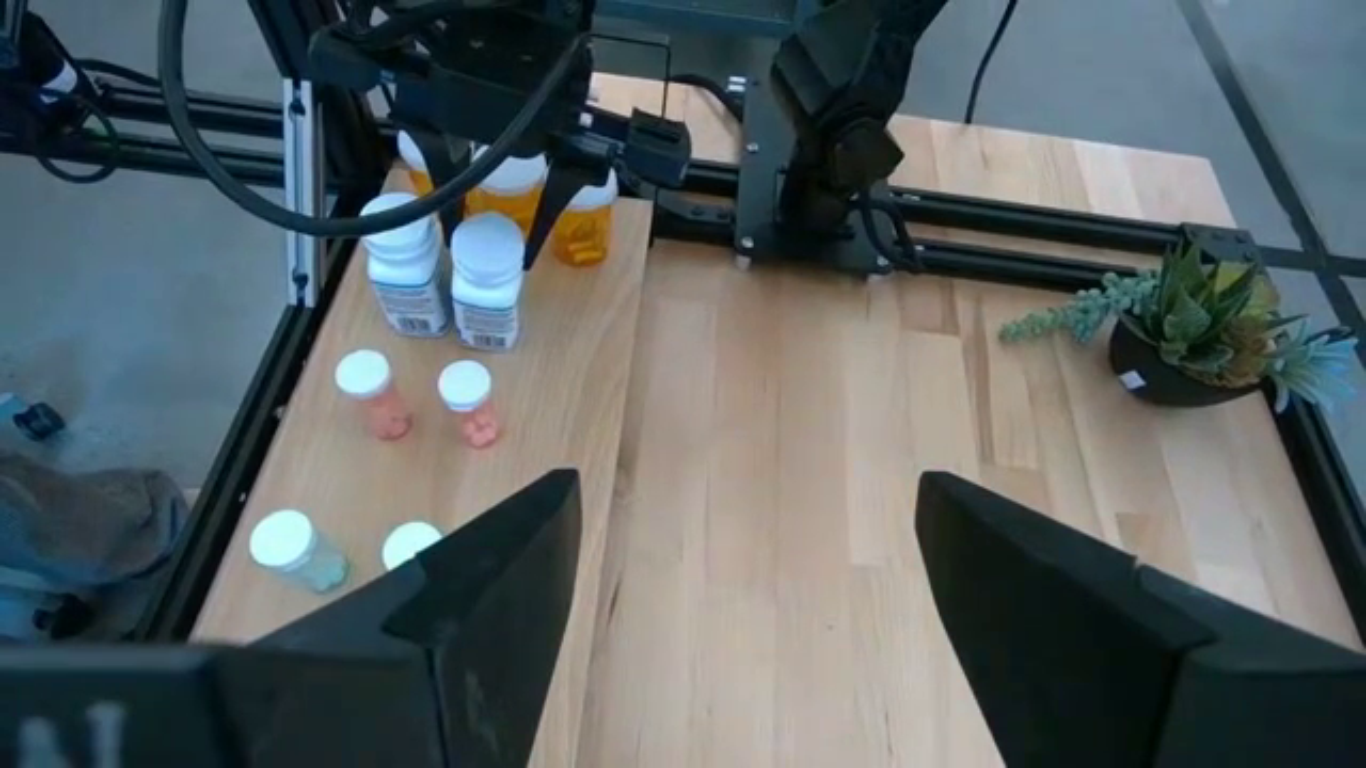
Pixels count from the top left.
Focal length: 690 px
Operator: Suppose the image is mirrored so that its left and right trade places. Is the white cap at (466, 380) then on the left or right side?
A: right
B: left
Robot: A
Operator: If objects were handed over in order from the top of the image to the bottom, which of the white bottle at (485, 237) or the white cap at (466, 380) would be handed over first?
A: the white cap
B: the white bottle
Robot: B
Operator: To find the white cap at (466, 380) in a copy of this photo rotated 180 degrees, should you look on the right or left?
A: left
B: right
Robot: B
